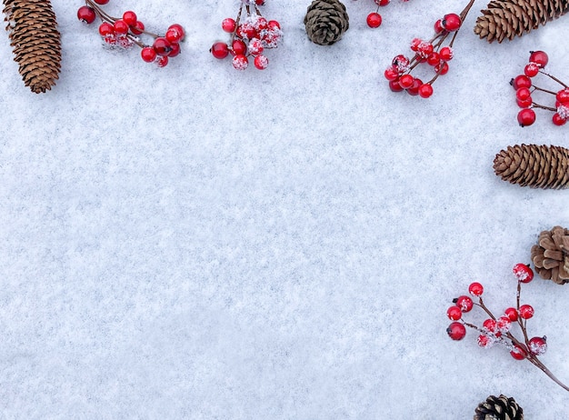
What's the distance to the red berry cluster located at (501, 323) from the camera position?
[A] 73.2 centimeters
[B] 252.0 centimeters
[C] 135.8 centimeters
A
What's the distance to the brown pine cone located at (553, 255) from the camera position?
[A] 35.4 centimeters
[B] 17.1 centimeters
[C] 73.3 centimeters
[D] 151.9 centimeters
C
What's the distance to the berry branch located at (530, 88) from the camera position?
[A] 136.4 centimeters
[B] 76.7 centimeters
B
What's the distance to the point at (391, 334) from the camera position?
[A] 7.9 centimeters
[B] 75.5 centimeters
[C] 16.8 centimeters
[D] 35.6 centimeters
B
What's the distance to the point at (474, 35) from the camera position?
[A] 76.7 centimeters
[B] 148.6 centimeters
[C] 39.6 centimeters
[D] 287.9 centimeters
A
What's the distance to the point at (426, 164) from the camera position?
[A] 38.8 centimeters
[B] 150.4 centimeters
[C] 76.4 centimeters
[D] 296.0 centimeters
C
